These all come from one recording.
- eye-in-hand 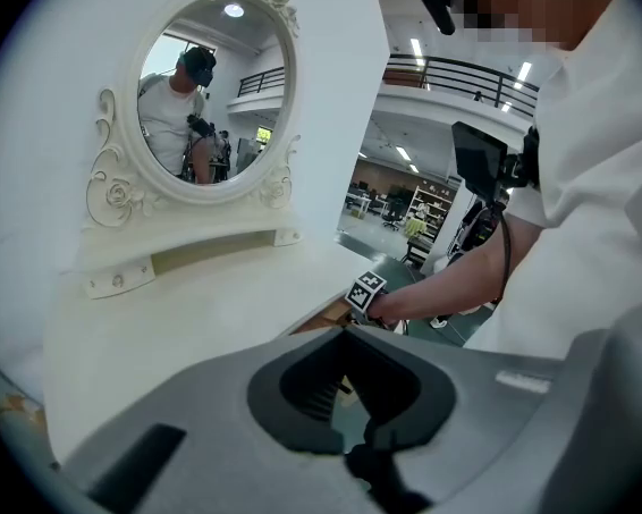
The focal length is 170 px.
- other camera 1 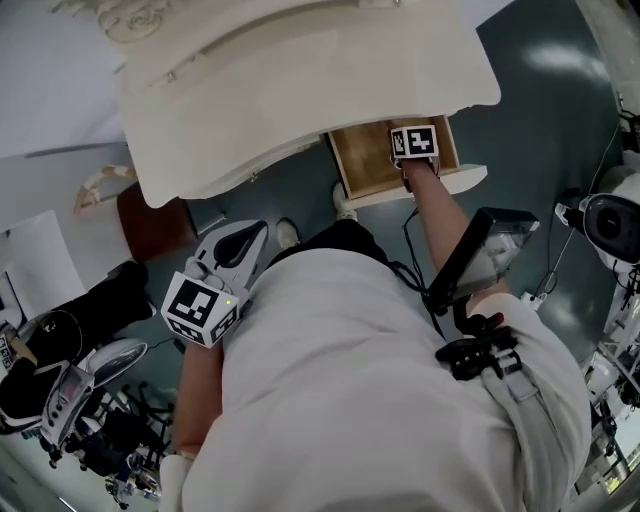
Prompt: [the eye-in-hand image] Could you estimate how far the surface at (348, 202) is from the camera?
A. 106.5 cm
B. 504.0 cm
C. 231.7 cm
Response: B. 504.0 cm

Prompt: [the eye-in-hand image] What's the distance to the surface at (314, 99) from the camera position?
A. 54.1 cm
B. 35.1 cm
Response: A. 54.1 cm

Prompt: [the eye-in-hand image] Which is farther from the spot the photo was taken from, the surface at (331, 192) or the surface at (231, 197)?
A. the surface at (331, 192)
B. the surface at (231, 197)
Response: A. the surface at (331, 192)

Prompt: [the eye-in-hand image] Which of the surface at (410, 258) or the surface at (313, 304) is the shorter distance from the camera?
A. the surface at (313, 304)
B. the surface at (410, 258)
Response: A. the surface at (313, 304)

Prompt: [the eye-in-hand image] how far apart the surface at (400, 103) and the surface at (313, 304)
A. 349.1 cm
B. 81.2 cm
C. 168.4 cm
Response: A. 349.1 cm

